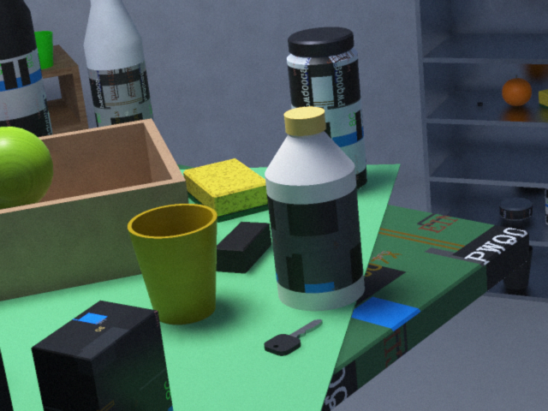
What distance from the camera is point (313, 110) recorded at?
0.837 m

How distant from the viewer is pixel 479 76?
2994 mm

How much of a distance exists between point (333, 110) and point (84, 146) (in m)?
0.249

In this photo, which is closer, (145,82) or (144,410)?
(144,410)

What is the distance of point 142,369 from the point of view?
27.10 inches

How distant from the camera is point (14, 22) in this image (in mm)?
1085

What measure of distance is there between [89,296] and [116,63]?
31.8 centimetres

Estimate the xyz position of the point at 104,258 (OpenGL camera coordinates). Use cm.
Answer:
(-14.0, -4.4, -94.2)

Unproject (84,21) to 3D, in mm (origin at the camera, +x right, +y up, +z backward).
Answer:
(-538, 521, -3224)

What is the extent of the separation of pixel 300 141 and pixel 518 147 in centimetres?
228.2

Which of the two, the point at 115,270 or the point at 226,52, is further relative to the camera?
the point at 226,52

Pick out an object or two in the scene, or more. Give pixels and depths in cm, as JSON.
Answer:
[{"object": "sponge", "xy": [227, 189], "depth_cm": 104.6}, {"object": "cup", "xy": [177, 260], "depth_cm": 83.1}]

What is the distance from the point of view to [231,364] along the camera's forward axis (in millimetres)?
793

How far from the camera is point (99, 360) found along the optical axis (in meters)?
0.651

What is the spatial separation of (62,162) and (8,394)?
1.454 feet

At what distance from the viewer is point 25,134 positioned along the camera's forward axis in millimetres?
966

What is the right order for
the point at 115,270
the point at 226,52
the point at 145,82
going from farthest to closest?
the point at 226,52 > the point at 145,82 > the point at 115,270

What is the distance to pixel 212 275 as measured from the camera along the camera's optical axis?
858mm
